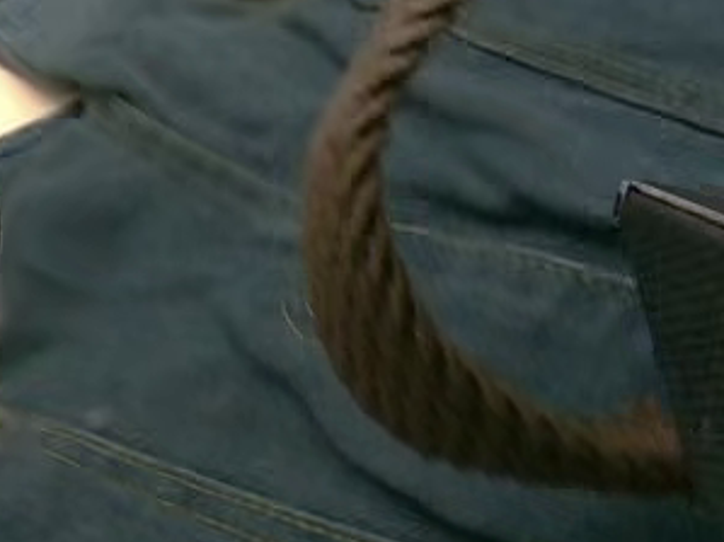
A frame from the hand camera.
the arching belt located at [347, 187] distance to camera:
12 centimeters
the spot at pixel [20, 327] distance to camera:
30 centimeters
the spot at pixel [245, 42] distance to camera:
34 centimeters
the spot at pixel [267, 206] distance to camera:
29 centimeters
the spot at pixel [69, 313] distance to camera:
30 centimeters
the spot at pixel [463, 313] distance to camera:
24 centimeters
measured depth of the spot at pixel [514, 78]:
29 centimeters
